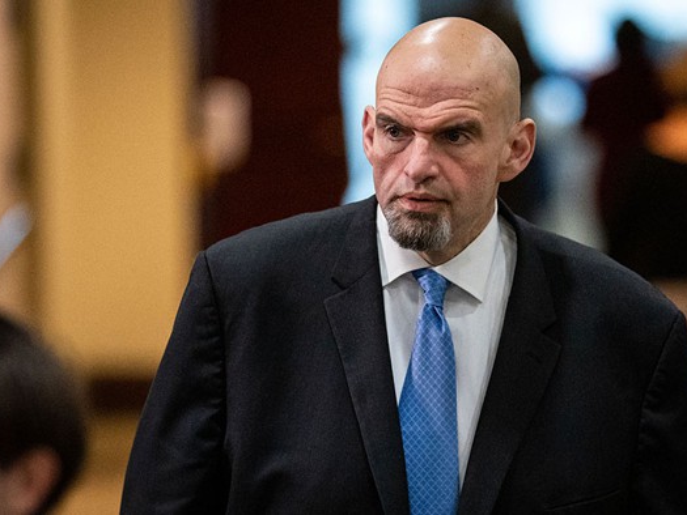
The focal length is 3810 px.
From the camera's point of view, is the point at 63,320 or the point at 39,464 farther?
the point at 63,320

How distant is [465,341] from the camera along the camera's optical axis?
20.7ft

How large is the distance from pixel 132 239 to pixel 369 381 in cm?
1356

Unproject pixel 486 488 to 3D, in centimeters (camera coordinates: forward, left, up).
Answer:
(605, -23, -37)

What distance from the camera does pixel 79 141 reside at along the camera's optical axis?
1953 centimetres

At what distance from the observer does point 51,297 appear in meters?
19.3

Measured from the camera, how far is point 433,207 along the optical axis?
20.3 ft

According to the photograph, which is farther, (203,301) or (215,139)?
(215,139)

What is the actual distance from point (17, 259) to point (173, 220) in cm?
182

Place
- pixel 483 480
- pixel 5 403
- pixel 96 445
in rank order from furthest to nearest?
1. pixel 96 445
2. pixel 483 480
3. pixel 5 403

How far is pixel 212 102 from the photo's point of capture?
2131cm

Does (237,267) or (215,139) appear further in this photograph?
(215,139)

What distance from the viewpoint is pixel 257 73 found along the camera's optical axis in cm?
2229

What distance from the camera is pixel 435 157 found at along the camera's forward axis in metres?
6.23

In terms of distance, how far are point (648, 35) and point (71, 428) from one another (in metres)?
21.0

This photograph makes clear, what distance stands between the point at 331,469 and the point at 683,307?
9063 millimetres

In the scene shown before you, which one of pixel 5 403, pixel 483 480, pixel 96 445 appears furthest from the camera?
pixel 96 445

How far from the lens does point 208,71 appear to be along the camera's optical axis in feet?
72.2

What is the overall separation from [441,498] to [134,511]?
1.75ft

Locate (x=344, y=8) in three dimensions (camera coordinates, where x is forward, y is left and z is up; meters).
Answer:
(23.74, -0.01, 1.55)

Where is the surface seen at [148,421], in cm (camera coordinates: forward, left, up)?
(625, 32, -27)

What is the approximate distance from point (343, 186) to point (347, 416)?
16.6m

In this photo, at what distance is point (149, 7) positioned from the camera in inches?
777
